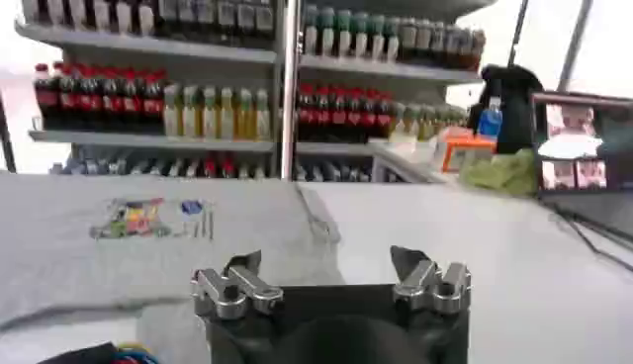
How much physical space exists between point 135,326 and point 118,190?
0.347 metres

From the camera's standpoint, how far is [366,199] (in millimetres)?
629

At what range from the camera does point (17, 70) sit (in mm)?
1621

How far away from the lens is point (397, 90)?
178.2 centimetres

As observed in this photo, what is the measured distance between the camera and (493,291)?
1.225 feet

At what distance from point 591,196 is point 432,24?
1.004 meters

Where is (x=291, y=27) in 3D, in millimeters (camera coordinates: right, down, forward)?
(-104, -569, 1155)

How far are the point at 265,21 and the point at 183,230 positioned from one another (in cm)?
111.7

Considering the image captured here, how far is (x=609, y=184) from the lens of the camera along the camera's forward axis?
78.0cm

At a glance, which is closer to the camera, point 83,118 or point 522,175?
point 522,175

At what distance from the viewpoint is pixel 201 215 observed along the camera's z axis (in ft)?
1.601

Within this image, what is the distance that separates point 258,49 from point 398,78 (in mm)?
792

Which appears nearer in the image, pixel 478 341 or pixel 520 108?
pixel 478 341

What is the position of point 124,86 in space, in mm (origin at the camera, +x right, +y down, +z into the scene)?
(-749, -386, 1237)

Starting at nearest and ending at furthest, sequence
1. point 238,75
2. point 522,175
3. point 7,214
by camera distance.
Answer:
point 7,214, point 522,175, point 238,75

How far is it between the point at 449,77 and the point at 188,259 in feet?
4.793

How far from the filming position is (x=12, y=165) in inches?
44.82

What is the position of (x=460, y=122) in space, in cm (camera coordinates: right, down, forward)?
(67.5, -31.7, 157.4)

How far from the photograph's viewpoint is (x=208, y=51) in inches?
48.92

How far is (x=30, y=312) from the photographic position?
10.74 inches

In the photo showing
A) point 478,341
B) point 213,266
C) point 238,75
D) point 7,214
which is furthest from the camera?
point 238,75

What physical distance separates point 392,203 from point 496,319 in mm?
314

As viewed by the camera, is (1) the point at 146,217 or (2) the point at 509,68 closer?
(1) the point at 146,217
